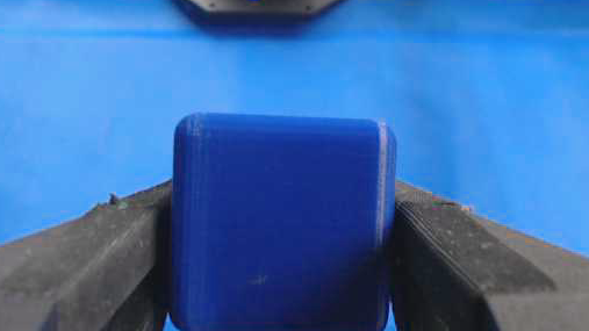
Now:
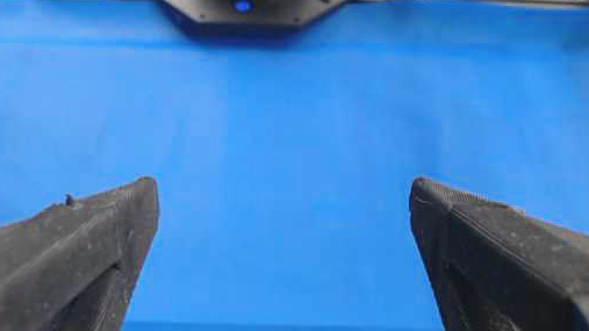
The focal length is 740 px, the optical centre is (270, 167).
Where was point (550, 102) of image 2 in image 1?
[568, 92]
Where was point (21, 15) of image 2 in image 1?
[28, 6]
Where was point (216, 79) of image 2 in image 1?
[226, 70]
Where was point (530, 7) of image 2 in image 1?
out of view
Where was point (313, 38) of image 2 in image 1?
[324, 27]
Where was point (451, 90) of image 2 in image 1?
[466, 79]
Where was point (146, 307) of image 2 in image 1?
hidden
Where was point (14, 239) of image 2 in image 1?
on the gripper
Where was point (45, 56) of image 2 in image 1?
[53, 48]
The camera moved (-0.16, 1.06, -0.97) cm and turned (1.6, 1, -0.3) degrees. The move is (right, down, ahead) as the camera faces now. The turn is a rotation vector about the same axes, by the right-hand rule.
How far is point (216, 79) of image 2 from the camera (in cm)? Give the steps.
Match in image 1: (226, 70)
Lens distortion: small
With the camera's turn undone = (226, 70) rotated by (-1.6, -1, 0.3) degrees = (214, 91)
Shift in y = 91 - 79 = 12 px
Pixels from centre = 91 - 167 = -76 px
Depth = (focal length · move down - pixels from centre · move ahead) / shift = (740 · 1.06 - (-76) · (-0.97)) / 12 = (784.4 - 73.72) / 12 = 710.68 / 12 = 59.2 cm
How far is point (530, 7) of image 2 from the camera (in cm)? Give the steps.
Match in image 1: out of view, so can't triangulate
Depth ≈ 62.8 cm
